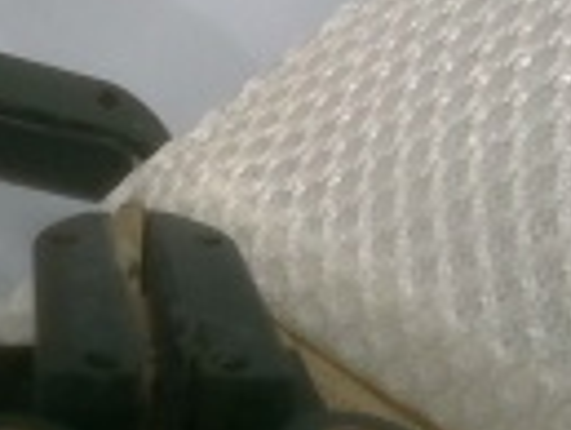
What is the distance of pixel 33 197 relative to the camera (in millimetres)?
182

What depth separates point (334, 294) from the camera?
0.110 m

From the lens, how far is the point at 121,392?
0.242ft

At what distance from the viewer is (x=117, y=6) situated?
0.611 ft

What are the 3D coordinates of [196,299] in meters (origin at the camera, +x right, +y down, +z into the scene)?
(-0.008, 0.007, 0.084)

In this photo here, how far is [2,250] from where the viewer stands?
179 millimetres

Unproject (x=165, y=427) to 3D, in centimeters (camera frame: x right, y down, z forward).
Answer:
(-1.0, 1.8, 8.1)

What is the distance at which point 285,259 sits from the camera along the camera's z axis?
0.365ft

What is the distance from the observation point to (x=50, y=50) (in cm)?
18.5

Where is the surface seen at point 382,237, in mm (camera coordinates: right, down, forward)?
(10, 3, 118)

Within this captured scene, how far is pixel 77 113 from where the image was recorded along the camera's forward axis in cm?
14.2

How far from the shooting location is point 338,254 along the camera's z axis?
0.111m
